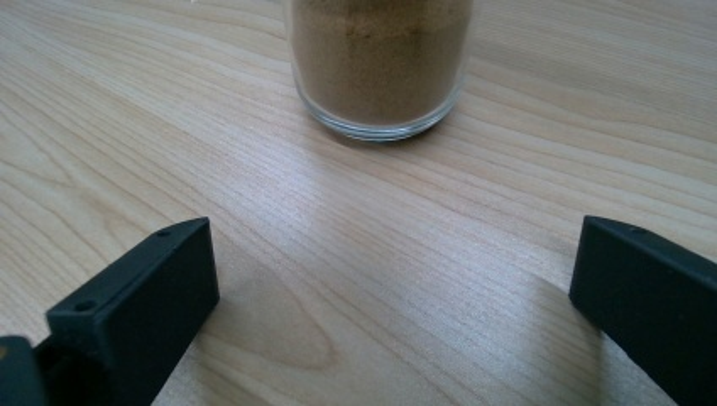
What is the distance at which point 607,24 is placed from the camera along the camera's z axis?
0.114 metres

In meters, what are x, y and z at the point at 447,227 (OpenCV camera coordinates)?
(0.017, 0.005, 0.070)

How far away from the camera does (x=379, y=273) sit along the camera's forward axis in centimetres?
6.5

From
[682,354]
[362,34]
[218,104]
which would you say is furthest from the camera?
[218,104]

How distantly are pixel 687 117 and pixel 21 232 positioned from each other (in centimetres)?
14.7

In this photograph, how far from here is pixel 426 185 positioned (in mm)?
76

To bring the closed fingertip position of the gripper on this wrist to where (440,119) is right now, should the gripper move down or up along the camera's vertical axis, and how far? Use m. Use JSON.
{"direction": "up", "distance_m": 0.026}

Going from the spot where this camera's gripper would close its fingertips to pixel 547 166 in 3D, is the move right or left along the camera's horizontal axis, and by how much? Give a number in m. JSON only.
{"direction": "right", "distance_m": 0.032}

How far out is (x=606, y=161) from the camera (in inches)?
3.14

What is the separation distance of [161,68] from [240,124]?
35 mm

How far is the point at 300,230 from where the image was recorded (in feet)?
0.229

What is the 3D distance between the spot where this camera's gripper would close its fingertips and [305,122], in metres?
0.042

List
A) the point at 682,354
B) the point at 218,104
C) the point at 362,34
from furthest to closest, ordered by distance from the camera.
the point at 218,104, the point at 362,34, the point at 682,354

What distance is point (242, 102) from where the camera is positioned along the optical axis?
0.092 metres

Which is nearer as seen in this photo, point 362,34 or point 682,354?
point 682,354

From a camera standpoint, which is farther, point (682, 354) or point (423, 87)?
point (423, 87)

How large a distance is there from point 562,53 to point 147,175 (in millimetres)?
113

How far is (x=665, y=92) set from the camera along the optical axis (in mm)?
94

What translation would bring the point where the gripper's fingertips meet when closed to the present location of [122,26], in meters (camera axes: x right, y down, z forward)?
(-0.082, -0.062, 0.001)

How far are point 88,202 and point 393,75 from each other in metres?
0.066

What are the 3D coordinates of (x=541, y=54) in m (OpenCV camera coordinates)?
(0.052, -0.042, 0.104)

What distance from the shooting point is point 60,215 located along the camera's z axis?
7.2 cm

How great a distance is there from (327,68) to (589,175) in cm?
5.9

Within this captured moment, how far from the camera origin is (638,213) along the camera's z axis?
72 mm

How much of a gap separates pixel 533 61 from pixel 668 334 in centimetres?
8.3

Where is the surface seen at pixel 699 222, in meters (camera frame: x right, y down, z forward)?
(0.066, 0.004, 0.070)

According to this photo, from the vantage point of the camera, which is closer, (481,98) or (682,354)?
(682,354)
